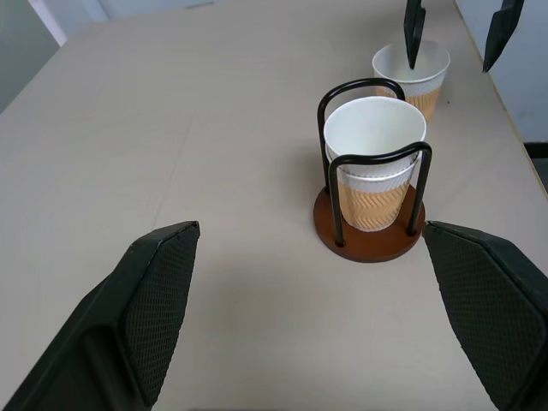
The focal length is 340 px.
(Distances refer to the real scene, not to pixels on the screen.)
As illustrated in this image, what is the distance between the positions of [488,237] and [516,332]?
0.077 ft

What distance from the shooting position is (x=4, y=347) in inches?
12.65

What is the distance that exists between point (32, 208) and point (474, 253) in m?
0.501

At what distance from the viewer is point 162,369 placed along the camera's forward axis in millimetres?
75

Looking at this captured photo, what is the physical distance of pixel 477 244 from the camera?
0.252 ft

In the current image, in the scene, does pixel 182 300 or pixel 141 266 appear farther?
pixel 182 300

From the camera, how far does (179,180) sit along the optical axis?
0.406 metres

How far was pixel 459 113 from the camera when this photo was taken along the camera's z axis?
388 mm

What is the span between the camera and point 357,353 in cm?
26.1

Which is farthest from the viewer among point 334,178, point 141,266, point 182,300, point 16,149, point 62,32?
point 62,32

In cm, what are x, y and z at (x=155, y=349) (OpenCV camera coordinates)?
(-2.5, 3.0, 7.1)

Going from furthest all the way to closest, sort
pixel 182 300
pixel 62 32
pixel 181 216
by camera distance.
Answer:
1. pixel 62 32
2. pixel 181 216
3. pixel 182 300

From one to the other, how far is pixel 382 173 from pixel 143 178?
303 millimetres

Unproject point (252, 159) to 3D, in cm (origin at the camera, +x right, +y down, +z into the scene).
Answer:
(-2.7, -5.6, 40.3)

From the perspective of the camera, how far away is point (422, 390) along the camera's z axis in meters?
0.238

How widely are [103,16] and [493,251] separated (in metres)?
1.084

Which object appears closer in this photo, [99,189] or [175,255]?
[175,255]

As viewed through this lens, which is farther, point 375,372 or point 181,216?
point 181,216

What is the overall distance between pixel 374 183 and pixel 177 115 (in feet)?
1.116

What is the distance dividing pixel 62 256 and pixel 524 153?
503 mm

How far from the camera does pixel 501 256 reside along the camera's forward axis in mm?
71

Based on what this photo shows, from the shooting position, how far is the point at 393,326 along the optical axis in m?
0.267

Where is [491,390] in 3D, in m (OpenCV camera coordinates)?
(0.046, 0.039, 0.071)
